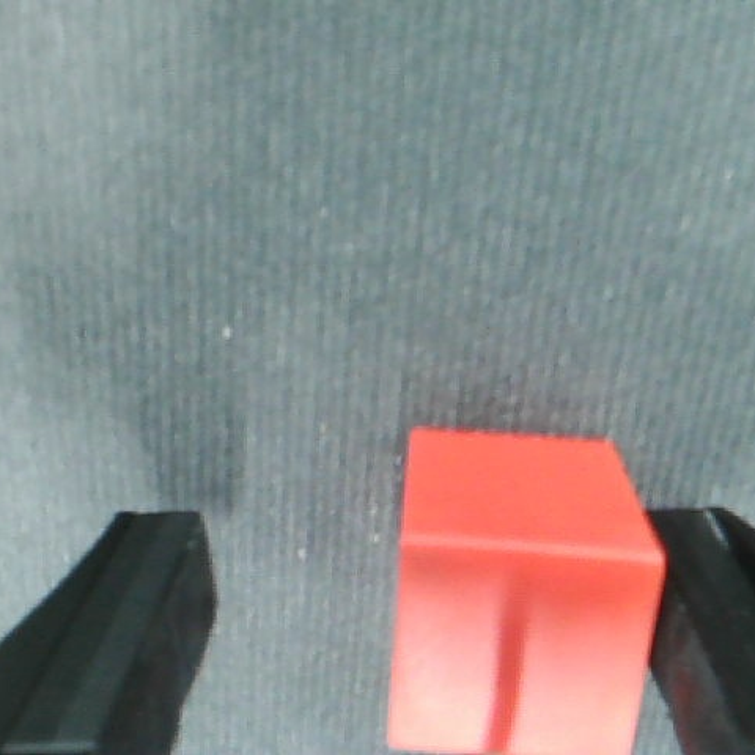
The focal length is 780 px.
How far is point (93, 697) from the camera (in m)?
0.075
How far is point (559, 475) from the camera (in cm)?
11.4
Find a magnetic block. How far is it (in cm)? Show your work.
Position in the image: (534, 562)
Edges: (399, 587), (658, 605)
Size in pixels = √((658 - 399)² + (605 - 587)²) = 260 px
True size ≈ 3.2 cm
Depth = focal length · true size / size in pixels = 780 · 3.2 / 260 = 9.6 cm
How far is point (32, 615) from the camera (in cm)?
8.9
